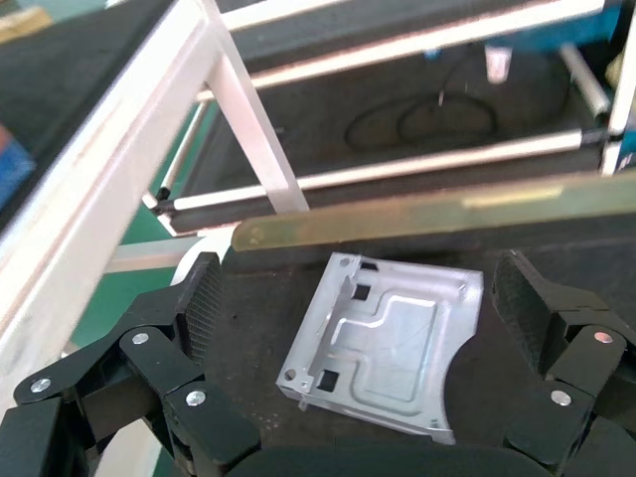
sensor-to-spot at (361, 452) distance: 2.8 inches.
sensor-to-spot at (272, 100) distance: 55.7 inches.
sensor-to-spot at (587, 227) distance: 12.6 inches.
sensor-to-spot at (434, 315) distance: 12.3 inches.
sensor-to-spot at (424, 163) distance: 37.3 inches.
